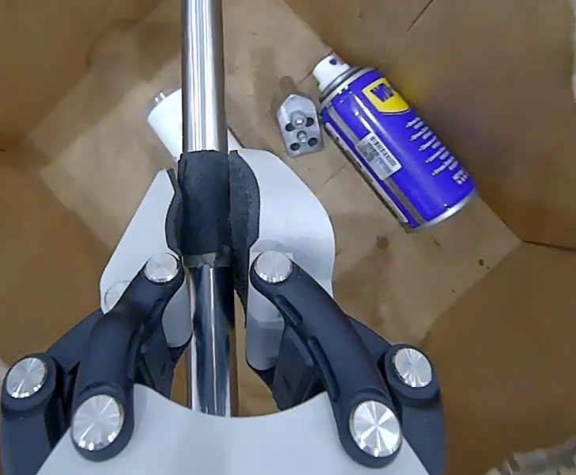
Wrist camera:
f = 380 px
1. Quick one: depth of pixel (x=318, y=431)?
73 mm
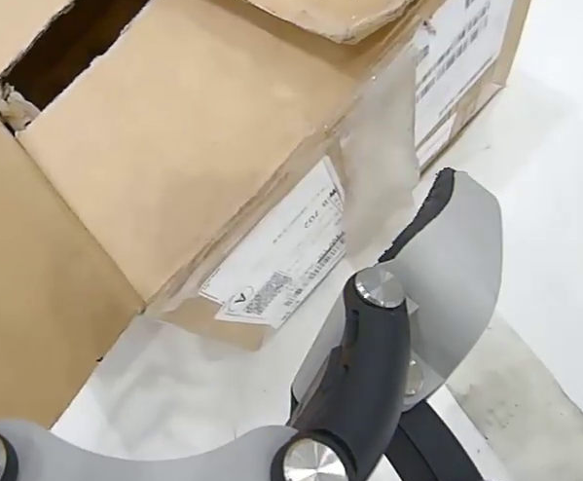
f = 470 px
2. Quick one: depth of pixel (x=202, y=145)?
182 mm
